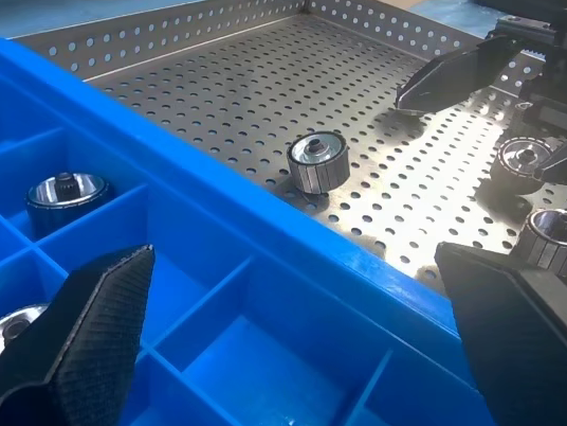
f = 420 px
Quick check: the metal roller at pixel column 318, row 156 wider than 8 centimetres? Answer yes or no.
no
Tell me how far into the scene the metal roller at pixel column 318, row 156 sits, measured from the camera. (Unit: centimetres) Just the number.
24.4
